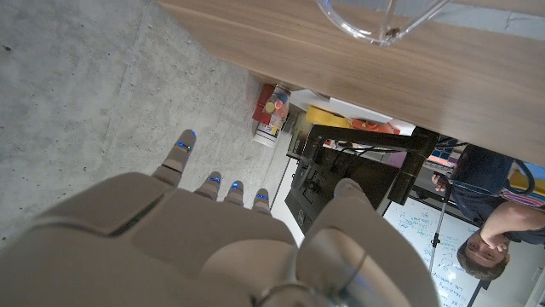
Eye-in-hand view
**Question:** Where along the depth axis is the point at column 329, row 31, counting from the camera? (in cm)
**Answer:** ~21.5 centimeters.

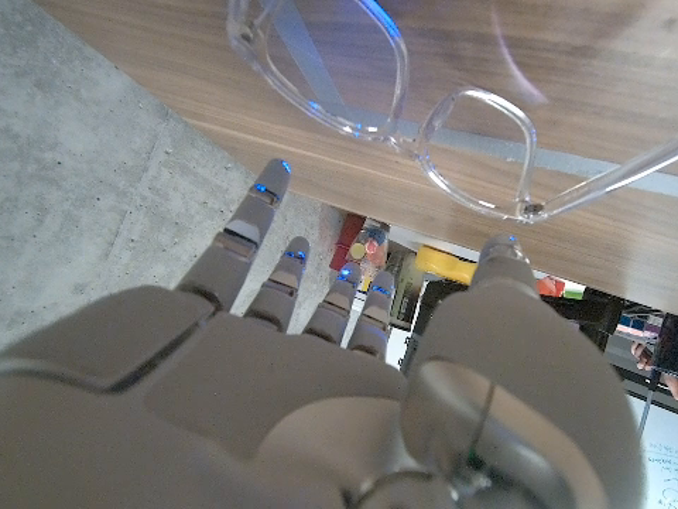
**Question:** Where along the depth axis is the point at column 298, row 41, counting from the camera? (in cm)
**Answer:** ~16.8 centimeters.

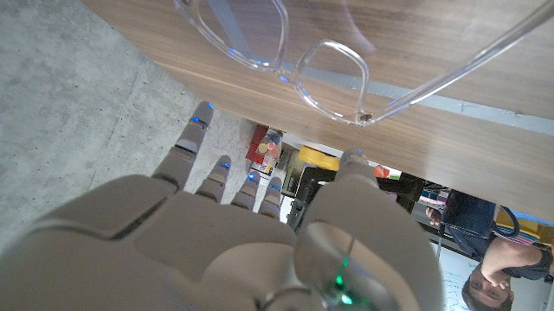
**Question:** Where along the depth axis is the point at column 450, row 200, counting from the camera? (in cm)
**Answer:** ~45.6 centimeters.

